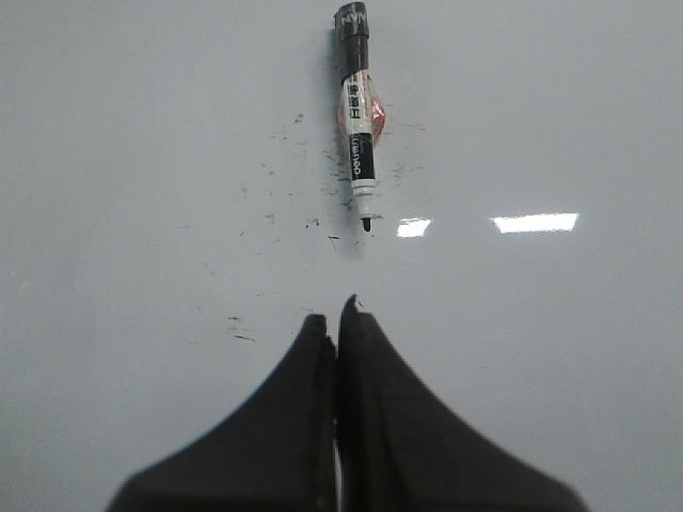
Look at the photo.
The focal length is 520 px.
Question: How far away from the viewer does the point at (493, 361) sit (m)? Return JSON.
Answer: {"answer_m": 0.322}

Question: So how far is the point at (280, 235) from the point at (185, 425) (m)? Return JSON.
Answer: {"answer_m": 0.133}

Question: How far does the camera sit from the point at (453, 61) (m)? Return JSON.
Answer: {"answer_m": 0.338}

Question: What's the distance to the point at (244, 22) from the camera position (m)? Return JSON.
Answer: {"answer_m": 0.346}

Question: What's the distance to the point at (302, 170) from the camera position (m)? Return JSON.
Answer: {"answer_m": 0.338}

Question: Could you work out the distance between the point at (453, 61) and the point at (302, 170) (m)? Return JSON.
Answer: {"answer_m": 0.120}

